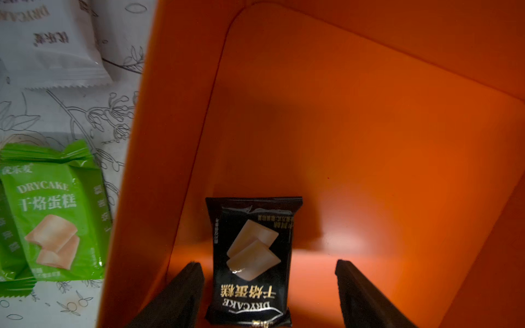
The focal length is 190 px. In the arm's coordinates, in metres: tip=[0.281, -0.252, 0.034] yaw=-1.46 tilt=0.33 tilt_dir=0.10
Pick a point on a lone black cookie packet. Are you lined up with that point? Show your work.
Lone black cookie packet: pixel (252, 249)
Going straight down, the gripper lands at: (265, 263)
Offset right in the image ~ -0.007 m
Offset up in the image ~ 0.008 m
Image right, in the arm's axes = (cos(yaw), sin(yaw)) = (cos(-1.46), sin(-1.46)) = (0.111, -0.994)
Image up, in the arm's axes = (-sin(yaw), cos(yaw)) = (0.994, 0.111)
Move = offset right * image right + offset up * image up = -0.007 * (0.111, -0.994) + 0.008 * (0.994, 0.111) = (0.007, 0.008) m
Target = tip + move = (0.281, -0.252) + (0.007, 0.008) = (0.288, -0.244) m
Distance to move = sqrt(0.007**2 + 0.008**2) = 0.011 m
Lined up (within 0.02 m)? 0.011 < 0.02, so yes
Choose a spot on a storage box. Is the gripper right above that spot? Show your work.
Storage box: pixel (369, 128)
Going straight down, the gripper lands at: (265, 263)
Offset right in the image ~ 0.059 m
Offset up in the image ~ 0.068 m
Image right, in the arm's axes = (cos(yaw), sin(yaw)) = (cos(-1.46), sin(-1.46)) = (0.111, -0.994)
Image up, in the arm's axes = (-sin(yaw), cos(yaw)) = (0.994, 0.111)
Move = offset right * image right + offset up * image up = 0.059 * (0.111, -0.994) + 0.068 * (0.994, 0.111) = (0.074, -0.051) m
Target = tip + move = (0.281, -0.252) + (0.074, -0.051) = (0.355, -0.303) m
Distance to move = sqrt(0.074**2 + (-0.051)**2) = 0.090 m
Lined up (within 0.02 m)? 0.090 >= 0.02, so no
